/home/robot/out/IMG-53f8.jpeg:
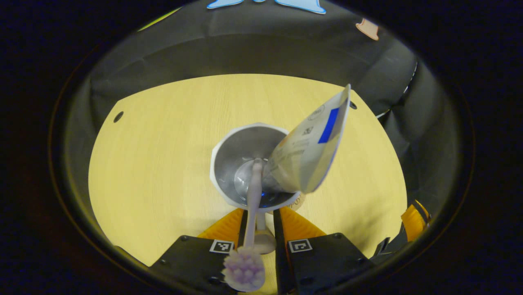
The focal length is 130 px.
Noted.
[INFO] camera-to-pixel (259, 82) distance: 390 millimetres
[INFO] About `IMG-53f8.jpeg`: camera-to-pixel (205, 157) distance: 246 millimetres
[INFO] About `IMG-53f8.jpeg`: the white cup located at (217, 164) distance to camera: 109 millimetres
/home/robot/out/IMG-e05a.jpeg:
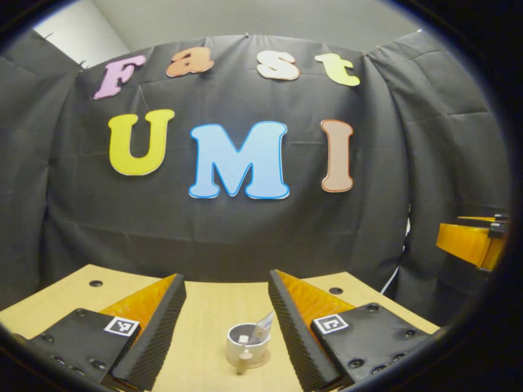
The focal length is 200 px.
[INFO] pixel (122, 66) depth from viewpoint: 619 millimetres
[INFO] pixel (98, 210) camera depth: 592 millimetres
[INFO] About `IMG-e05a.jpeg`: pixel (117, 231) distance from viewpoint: 607 millimetres
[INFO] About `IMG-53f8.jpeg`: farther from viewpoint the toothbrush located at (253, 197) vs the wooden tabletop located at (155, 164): the wooden tabletop
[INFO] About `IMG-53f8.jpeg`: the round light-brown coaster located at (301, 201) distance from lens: 225 millimetres
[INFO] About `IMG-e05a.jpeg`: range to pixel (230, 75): 700 millimetres
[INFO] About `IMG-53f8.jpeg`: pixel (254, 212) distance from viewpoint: 97 millimetres
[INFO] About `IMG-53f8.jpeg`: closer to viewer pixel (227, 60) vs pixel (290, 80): pixel (227, 60)
